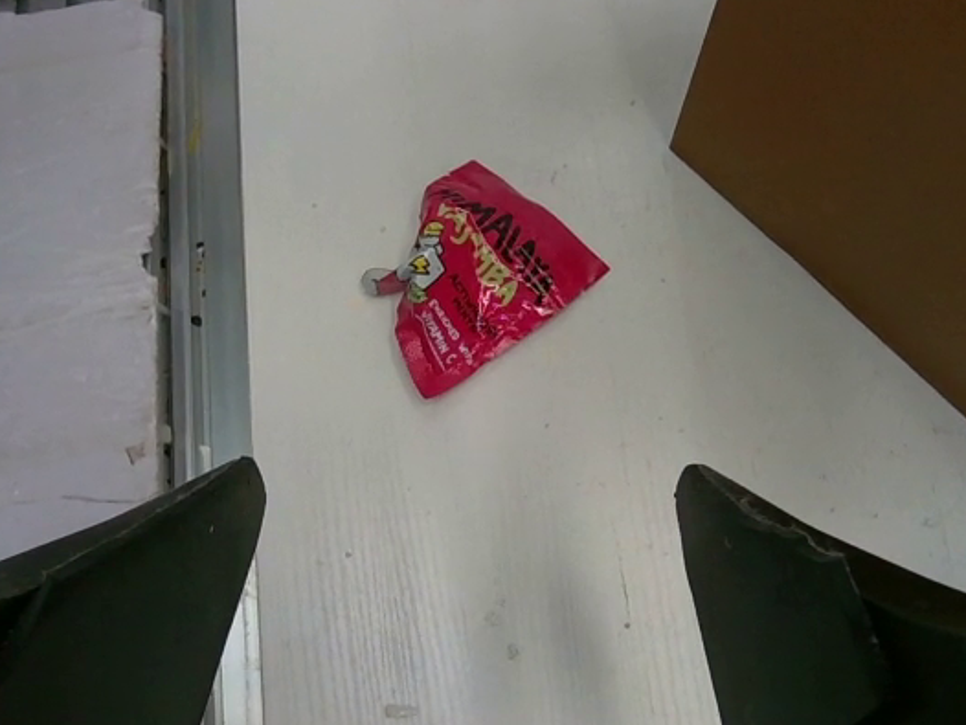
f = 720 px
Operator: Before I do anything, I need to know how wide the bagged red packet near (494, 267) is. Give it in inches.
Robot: About 3.5 in across.
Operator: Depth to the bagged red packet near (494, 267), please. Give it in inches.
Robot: Roughly 12.7 in from the viewpoint.
